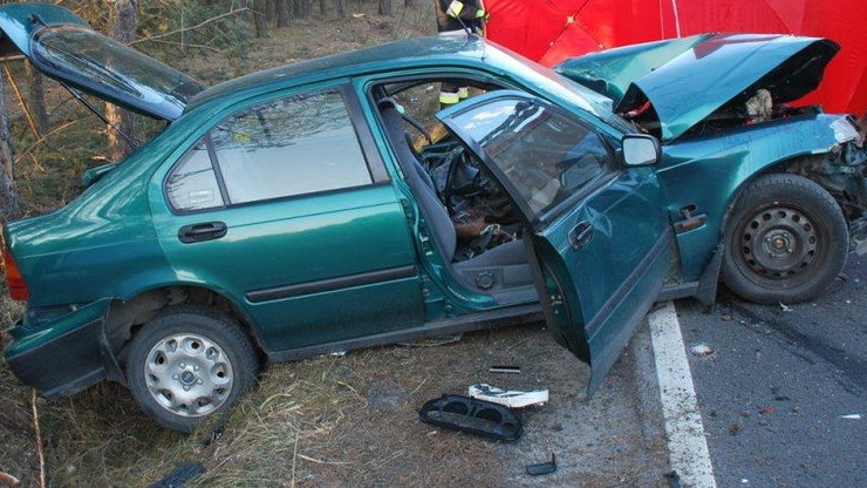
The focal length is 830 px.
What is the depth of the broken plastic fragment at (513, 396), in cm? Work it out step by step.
Edges: (467, 392), (549, 400)
Physical span ≈ 36.5 cm
Span in pixels = √((549 − 467)² + (400 − 392)²) = 82 px
Distance from the camera = focal length × physical span ÷ span in pixels = 830 × 36.5 ÷ 82 = 369.5 cm
